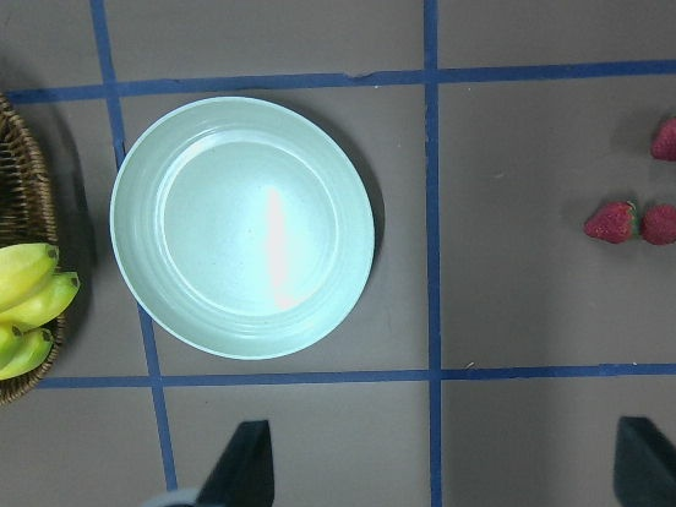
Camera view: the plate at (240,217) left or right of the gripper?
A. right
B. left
B
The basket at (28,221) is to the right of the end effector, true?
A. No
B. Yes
A
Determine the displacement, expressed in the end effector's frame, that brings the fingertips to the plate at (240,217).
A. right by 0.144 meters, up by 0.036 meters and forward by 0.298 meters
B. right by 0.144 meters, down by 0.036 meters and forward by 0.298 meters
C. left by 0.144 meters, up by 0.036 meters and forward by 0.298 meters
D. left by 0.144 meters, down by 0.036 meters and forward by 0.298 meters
C
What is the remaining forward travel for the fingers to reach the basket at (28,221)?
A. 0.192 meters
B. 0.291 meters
B
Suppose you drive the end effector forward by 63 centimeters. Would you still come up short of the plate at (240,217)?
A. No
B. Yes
A
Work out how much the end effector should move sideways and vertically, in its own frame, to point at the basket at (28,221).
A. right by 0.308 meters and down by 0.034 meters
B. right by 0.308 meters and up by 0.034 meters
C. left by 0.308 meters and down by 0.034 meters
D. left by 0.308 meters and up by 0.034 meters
D
